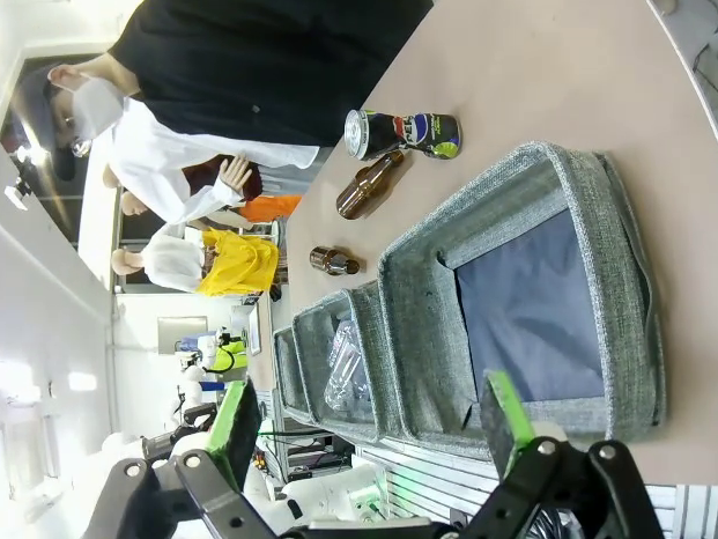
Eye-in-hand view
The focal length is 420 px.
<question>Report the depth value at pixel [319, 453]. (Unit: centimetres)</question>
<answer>258.9 centimetres</answer>
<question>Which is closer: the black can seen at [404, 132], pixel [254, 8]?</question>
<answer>the black can seen at [404, 132]</answer>
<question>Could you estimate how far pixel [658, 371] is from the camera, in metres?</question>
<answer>0.241 metres</answer>
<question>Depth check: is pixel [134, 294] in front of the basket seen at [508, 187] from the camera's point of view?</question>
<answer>nope</answer>
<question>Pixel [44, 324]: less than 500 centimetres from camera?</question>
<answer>yep</answer>
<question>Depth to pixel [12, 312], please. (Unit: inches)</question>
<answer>87.4 inches</answer>
